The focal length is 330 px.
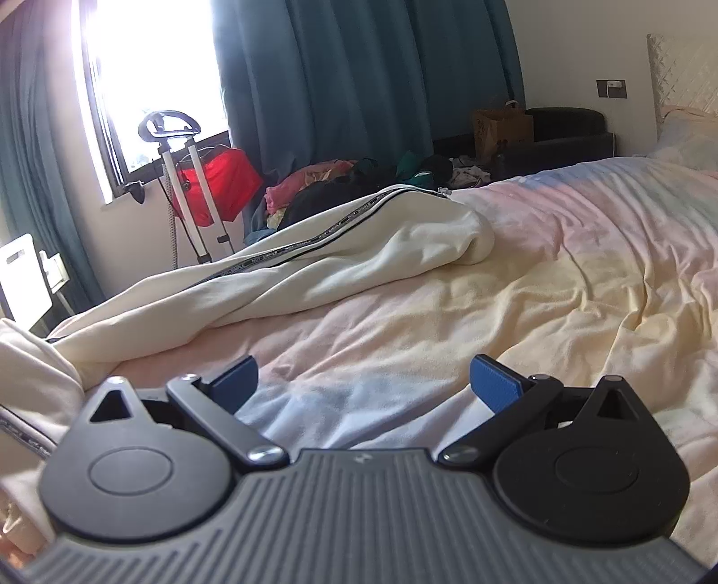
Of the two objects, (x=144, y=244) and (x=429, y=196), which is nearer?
(x=429, y=196)

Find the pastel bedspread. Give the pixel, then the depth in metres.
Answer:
(560, 279), 0.349 metres

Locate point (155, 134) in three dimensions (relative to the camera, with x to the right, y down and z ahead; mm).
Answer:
(-659, -455, 822)

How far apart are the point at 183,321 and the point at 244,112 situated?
4.207ft

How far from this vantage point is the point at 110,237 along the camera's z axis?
1434mm

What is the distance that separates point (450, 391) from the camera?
0.252 meters

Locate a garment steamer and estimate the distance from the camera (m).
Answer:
(179, 179), 0.955 m

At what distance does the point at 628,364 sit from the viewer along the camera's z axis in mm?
204

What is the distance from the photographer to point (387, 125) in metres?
1.515

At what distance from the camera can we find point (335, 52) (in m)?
1.316

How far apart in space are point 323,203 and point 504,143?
0.935 meters

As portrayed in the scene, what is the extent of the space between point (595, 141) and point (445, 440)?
1.360 meters

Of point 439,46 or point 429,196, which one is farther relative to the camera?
point 439,46

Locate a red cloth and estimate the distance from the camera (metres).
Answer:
[220,184], 1.174 metres

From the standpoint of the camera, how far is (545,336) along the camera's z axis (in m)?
0.277

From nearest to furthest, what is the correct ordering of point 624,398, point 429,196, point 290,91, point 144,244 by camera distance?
point 624,398 < point 429,196 < point 290,91 < point 144,244

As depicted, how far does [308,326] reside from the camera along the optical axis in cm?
38.1

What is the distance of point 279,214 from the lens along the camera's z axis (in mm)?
1295

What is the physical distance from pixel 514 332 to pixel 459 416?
0.116 metres

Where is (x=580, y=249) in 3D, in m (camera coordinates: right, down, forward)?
(0.292, -0.040, 0.388)
